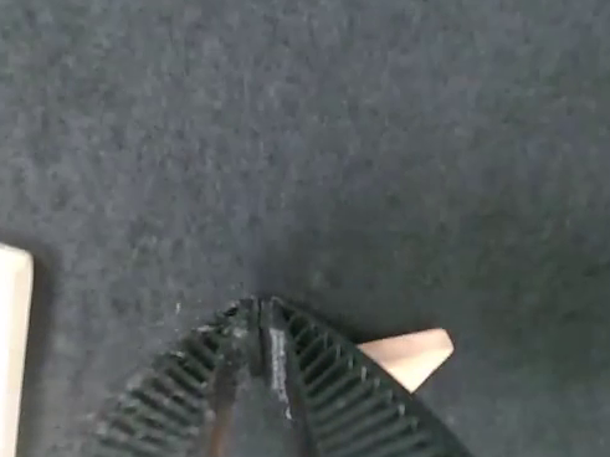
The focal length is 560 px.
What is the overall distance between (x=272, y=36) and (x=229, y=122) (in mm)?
17

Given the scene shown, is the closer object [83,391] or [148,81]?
[148,81]

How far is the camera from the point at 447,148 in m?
0.11

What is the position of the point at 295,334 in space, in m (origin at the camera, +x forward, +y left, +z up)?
(0.114, 0.002, -0.022)

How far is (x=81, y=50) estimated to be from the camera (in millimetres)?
101

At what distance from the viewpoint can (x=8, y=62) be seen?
102 millimetres

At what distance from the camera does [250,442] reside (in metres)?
0.13

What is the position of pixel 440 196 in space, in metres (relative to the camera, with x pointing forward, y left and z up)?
(0.111, -0.027, 0.006)

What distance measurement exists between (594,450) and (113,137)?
0.424 ft

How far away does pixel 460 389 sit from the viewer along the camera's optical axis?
0.13 metres

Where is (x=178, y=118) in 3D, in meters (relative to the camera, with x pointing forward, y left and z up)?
(0.106, 0.024, 0.021)

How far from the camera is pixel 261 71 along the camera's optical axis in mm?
103

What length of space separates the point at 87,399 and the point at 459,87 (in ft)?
0.34

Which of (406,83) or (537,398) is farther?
(537,398)

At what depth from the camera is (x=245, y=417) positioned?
13.1 cm

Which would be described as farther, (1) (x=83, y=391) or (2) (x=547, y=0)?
(1) (x=83, y=391)

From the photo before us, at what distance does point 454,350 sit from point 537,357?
0.72 inches

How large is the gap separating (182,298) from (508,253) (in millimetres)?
68

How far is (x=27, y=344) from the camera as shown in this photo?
0.407 ft

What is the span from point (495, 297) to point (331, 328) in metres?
0.04

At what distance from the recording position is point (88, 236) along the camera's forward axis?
0.376 feet
